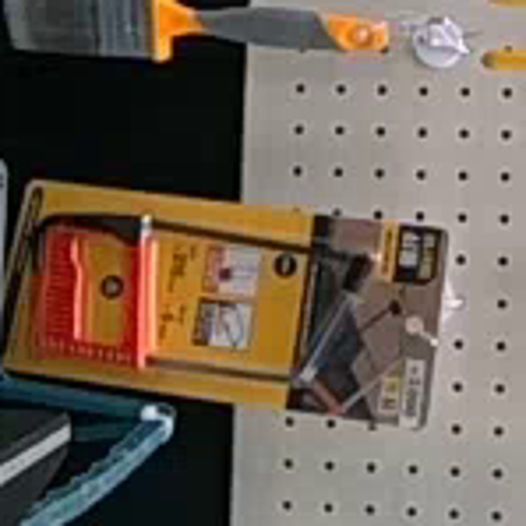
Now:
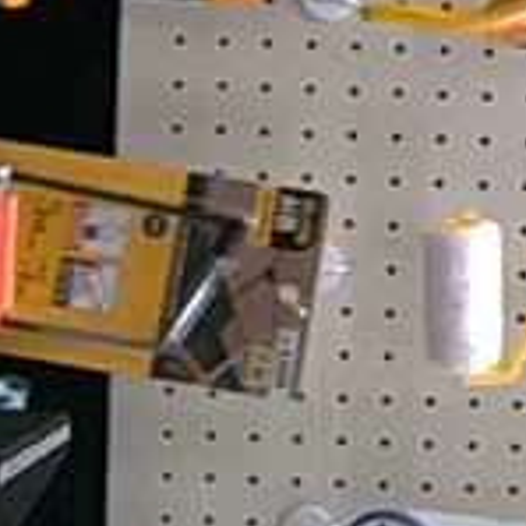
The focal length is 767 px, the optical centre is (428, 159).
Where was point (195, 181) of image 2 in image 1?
[321, 222]
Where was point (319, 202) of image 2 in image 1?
[438, 238]
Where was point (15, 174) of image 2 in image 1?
[155, 222]
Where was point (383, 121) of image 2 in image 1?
[492, 162]
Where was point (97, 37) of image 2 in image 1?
[225, 87]
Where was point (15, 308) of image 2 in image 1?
[159, 348]
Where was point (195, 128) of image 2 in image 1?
[315, 171]
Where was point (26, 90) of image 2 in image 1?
[155, 137]
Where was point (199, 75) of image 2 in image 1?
[318, 121]
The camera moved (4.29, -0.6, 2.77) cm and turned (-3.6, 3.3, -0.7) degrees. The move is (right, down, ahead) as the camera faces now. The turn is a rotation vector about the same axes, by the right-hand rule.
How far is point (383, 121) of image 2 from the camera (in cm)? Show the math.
Same point in image 1: (492, 162)
Lens distortion: small
Without the rotation = (492, 162) rotated by (3.6, -3.3, 0.7) degrees = (448, 114)
Disparity in x = 448 − 383 = 65 px
Pixels from centre = 448 − 428 = 20 px
Depth = (focal length × move right − pixels from centre × move ahead) ÷ disparity = (767 × 4.29 − 20 × 2.77) ÷ 65 = (3290.43 − 55.4) ÷ 65 = 3235.03 ÷ 65 = 49.8 cm
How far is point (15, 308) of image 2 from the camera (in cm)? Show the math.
Same point in image 1: (159, 348)
Lens distortion: small
Without the rotation = (159, 348) rotated by (3.6, -3.3, 0.7) degrees = (110, 298)
Disparity in x = 110 − 15 = 95 px
Pixels from centre = 110 − 428 = -318 px
Depth = (focal length × move right − pixels from centre × move ahead) ÷ disparity = (767 × 4.29 − (-318) × 2.77) ÷ 95 = (3290.43 − (-880.86)) ÷ 95 = 4171.29 ÷ 95 = 43.9 cm
